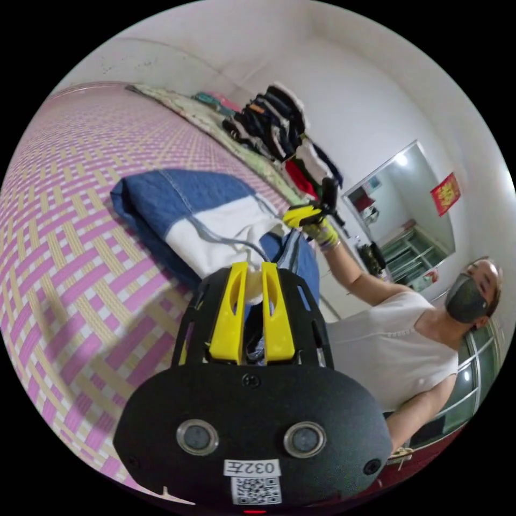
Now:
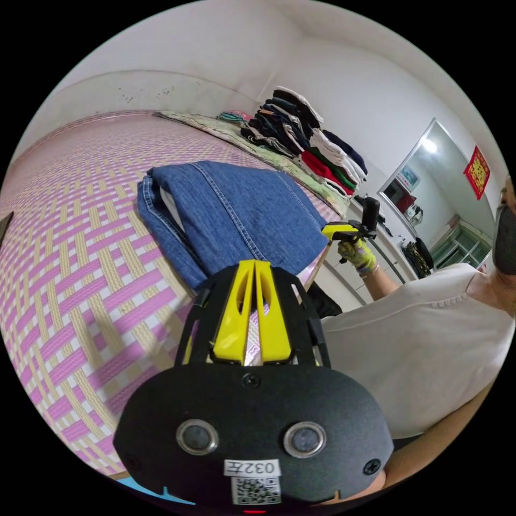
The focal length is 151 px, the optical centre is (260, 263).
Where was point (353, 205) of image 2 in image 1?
hidden
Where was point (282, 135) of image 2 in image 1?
[268, 136]
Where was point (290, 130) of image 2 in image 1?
[276, 133]
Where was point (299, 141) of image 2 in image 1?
[282, 144]
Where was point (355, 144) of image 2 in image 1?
[329, 149]
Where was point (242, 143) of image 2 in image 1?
[224, 139]
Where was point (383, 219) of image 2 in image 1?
[343, 223]
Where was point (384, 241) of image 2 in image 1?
[342, 243]
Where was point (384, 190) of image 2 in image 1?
[348, 195]
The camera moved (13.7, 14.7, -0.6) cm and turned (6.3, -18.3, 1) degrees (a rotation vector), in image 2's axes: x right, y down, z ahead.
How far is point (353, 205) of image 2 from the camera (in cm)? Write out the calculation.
Match in image 1: hidden, so can't triangulate
Depth by eye: about 135.4 cm
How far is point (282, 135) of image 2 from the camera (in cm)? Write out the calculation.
Match in image 1: (268, 136)
Lens distortion: too large to triangulate
Depth by eye: about 80.8 cm
